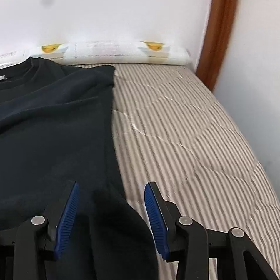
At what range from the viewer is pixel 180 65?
443 mm

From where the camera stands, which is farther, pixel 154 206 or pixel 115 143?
pixel 115 143

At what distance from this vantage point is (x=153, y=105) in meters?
0.317

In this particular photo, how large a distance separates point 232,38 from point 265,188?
38.4 cm

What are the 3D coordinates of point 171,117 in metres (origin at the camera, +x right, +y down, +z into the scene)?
(0.053, -0.037, 0.303)

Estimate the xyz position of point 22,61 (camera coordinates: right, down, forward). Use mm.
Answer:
(-247, -172, 304)

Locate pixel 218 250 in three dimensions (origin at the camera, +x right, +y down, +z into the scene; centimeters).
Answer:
(3.8, 5.0, 6.8)

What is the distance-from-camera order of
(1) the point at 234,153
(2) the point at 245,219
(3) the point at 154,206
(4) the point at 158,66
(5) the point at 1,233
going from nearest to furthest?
(5) the point at 1,233
(3) the point at 154,206
(2) the point at 245,219
(1) the point at 234,153
(4) the point at 158,66

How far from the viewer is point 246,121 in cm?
42.9

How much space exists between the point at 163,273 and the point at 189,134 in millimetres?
201

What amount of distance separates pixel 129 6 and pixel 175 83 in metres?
0.208

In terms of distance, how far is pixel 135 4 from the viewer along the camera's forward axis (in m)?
0.332

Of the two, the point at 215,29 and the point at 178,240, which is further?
the point at 215,29

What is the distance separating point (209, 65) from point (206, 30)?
0.105 metres

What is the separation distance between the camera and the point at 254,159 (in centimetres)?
27.4

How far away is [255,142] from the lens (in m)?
0.404

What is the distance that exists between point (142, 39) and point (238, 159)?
1.135 feet

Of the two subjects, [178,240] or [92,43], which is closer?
[178,240]

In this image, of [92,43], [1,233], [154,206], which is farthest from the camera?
[92,43]

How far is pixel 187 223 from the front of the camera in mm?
78

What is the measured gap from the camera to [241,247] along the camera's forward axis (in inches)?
2.38

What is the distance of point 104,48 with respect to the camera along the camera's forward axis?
371mm

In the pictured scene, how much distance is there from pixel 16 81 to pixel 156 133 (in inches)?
11.10
